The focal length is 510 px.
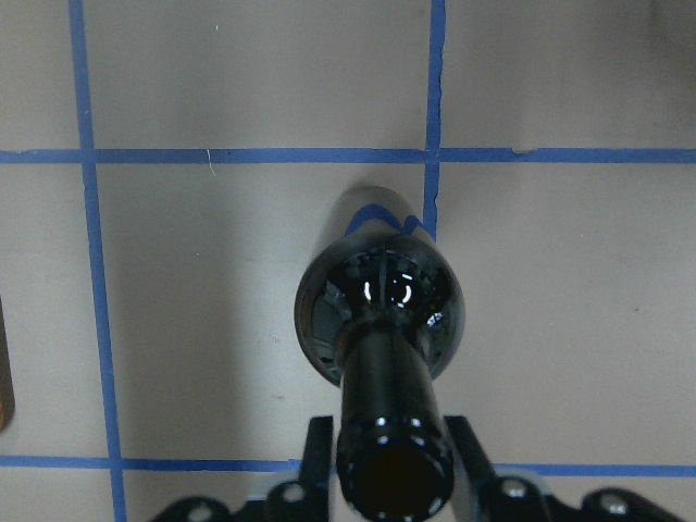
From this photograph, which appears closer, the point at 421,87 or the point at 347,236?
the point at 347,236

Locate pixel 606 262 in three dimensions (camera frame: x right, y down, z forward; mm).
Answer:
(181, 1, 357)

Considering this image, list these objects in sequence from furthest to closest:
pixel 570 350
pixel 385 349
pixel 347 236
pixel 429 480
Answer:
pixel 570 350
pixel 347 236
pixel 385 349
pixel 429 480

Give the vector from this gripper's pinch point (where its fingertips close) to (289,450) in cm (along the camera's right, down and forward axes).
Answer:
(-5.9, 9.0, 23.3)

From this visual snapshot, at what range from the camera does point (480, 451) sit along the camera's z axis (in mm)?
133

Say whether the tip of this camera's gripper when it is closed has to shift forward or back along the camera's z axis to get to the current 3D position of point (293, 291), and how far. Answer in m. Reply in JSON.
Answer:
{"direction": "forward", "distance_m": 0.208}

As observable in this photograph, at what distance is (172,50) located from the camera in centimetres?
33.8

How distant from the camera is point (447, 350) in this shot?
196 millimetres

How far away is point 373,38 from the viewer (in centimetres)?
33.3

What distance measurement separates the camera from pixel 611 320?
366mm

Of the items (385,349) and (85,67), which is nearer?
(385,349)

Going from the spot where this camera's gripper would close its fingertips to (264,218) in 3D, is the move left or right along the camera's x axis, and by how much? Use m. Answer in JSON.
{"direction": "left", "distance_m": 0.072}

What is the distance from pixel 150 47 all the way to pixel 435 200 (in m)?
0.218

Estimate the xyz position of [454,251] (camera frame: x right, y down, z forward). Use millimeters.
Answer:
(74, -7, 359)

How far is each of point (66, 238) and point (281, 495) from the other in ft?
1.065

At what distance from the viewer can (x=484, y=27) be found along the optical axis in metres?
0.329

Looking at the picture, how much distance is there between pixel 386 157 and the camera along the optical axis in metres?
0.348

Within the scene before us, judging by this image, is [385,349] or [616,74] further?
[616,74]

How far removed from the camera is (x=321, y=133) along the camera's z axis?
1.134ft

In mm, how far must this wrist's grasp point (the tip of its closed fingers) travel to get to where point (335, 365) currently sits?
40

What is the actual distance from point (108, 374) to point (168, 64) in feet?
0.761

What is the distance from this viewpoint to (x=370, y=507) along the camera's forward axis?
122mm

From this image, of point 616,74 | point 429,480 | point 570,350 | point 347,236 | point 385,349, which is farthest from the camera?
point 570,350

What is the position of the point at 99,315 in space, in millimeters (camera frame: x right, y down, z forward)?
(-187, 41, 376)

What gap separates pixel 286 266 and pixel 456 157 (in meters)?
0.142

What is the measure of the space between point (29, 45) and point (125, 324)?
20.3 centimetres

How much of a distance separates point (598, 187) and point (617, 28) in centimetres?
10.3
